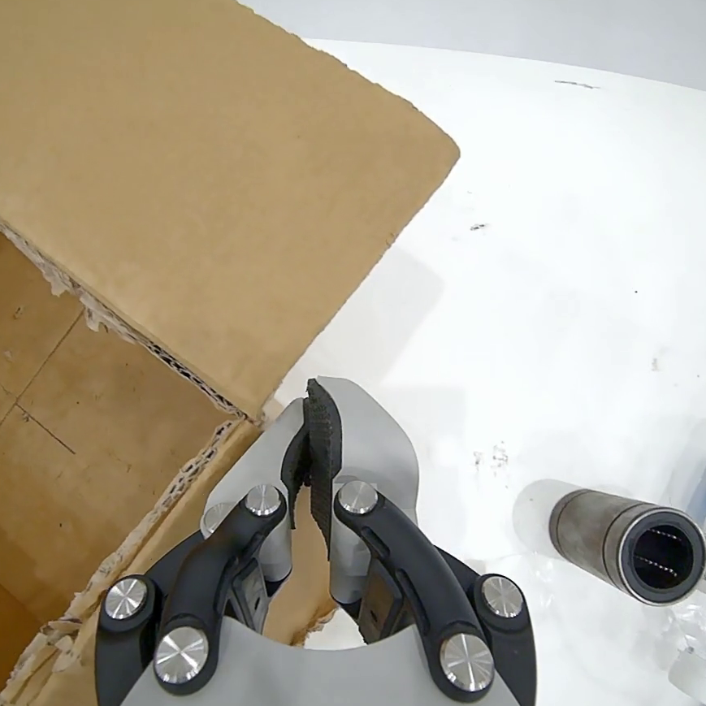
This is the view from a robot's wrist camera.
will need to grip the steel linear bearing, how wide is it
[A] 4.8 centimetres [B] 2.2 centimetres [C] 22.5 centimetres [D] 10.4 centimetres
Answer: A
